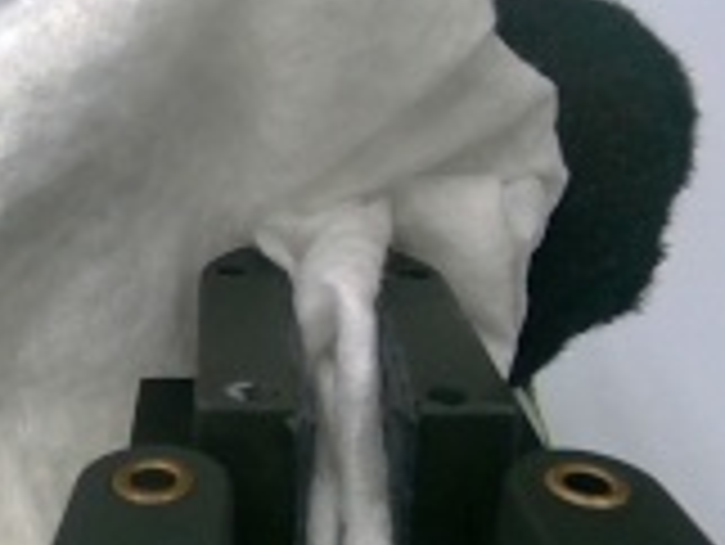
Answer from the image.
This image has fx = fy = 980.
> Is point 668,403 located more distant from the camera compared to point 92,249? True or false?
true
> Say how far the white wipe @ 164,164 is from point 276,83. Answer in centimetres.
about 1.4 cm
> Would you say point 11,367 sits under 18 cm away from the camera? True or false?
true
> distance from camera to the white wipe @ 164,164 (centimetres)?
about 9.4 cm
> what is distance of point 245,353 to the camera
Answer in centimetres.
about 8.4 cm
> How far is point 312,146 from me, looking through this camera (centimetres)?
about 10.3 cm
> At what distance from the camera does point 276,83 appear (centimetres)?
about 9.6 cm
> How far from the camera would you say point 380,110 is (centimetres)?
about 10.2 cm
